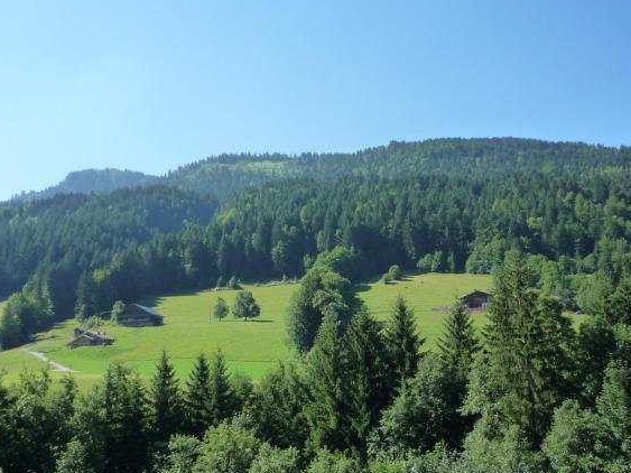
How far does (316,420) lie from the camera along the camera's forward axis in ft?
136

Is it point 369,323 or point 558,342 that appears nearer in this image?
point 558,342

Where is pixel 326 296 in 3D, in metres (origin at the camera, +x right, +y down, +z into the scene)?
(1.44, 8.45, 78.94)

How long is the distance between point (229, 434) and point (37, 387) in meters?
15.2

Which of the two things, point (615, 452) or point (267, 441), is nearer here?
point (615, 452)

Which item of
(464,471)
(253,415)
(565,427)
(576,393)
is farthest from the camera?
(253,415)

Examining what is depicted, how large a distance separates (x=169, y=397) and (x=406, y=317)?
776 inches

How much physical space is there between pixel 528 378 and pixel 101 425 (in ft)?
90.3

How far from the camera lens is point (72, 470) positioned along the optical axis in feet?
104

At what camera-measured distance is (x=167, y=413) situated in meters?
41.8

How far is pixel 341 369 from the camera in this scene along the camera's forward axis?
1698 inches

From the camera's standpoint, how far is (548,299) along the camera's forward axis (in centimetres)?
3636

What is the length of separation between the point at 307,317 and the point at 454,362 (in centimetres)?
3818

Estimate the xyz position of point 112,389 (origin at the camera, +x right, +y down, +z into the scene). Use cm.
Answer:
(-1496, 1133, 4060)

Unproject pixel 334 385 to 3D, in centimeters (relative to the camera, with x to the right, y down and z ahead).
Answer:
(135, 1111, 4227)

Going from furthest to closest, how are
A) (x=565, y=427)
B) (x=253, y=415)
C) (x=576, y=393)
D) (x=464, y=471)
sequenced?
(x=253, y=415) > (x=576, y=393) > (x=565, y=427) > (x=464, y=471)

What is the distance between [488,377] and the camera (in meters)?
35.2

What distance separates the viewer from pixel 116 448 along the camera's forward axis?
39.0 m

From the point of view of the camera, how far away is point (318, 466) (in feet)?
94.3

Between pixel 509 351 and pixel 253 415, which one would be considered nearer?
pixel 509 351

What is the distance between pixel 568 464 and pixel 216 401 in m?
24.3

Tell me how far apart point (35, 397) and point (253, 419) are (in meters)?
15.5

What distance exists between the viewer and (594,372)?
35.4 metres
